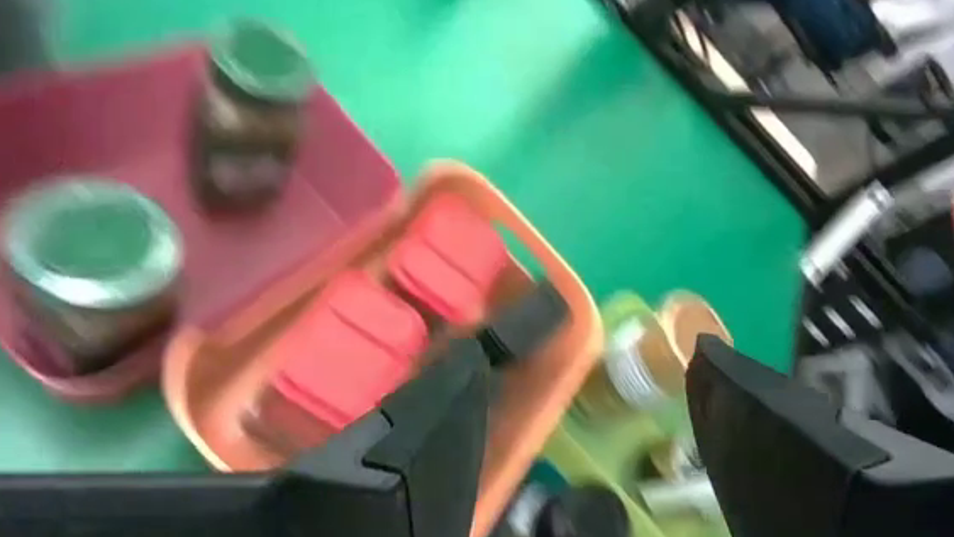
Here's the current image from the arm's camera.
Say how far the tool tip is from the pink tray seen at (99,121).
=> 29.0 cm
how far should the hand go to the side and up or down to be in front of the orange tray seen at (216,371)
=> 16.2 cm to the left, 7.8 cm down
What's the depth to the dark jar seen at (261,78)?
=> 24.1 cm
Horizontal and vertical move so the jaws point at the dark jar seen at (261,78)?
=> 13.2 cm to the left, 5.2 cm up
Along the direction of approach, how far does the orange tray seen at (216,371) lie ahead of the tips?
=> 12.9 cm
